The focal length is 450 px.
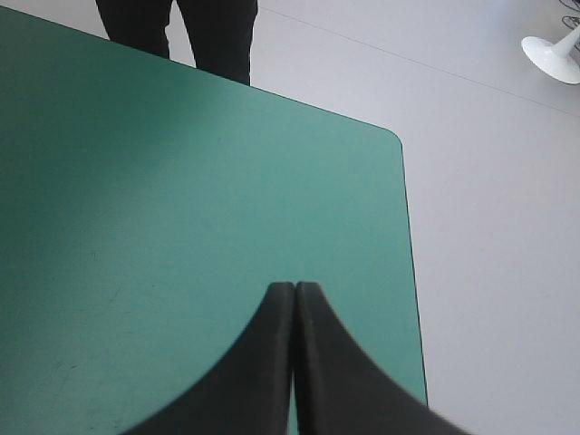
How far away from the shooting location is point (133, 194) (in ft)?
1.82

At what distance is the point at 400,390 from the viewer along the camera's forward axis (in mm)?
71

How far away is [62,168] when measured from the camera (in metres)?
0.55

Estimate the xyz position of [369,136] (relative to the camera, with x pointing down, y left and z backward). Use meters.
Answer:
(-0.102, -0.136, -0.761)

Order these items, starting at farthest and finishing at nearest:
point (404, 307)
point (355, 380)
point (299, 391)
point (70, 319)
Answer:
point (404, 307), point (70, 319), point (299, 391), point (355, 380)

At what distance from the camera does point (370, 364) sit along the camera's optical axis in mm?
81

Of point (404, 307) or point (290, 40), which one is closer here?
point (404, 307)

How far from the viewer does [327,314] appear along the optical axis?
0.327 ft

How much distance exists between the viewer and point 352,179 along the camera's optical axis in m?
0.69

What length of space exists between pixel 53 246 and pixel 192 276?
151mm

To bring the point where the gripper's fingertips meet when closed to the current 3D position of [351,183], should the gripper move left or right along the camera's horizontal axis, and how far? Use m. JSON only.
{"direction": "right", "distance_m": 0.094}

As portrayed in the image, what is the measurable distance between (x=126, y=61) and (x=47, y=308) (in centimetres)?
39.3

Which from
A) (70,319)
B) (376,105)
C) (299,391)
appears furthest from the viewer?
(376,105)

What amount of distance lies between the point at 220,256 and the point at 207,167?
0.454 feet

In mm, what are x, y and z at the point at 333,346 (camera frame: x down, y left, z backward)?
(29, -8, -86)

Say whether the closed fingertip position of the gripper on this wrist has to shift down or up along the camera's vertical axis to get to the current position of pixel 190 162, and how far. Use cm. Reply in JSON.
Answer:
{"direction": "up", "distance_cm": 7.8}

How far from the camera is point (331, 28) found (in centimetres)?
204.9

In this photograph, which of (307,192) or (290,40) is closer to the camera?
(307,192)

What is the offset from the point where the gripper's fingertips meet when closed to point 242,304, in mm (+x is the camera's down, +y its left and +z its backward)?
(93, 55, -396)

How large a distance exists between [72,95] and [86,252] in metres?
0.24

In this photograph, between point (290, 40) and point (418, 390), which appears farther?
point (290, 40)

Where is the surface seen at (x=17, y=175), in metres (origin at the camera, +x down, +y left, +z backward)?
(-0.024, 0.313, -0.522)

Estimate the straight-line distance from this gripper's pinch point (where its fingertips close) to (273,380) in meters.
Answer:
0.05

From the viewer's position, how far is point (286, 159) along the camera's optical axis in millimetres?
672

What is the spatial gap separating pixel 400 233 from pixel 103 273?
15.90 inches

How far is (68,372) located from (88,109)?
1.130 feet

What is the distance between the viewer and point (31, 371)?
1.363ft
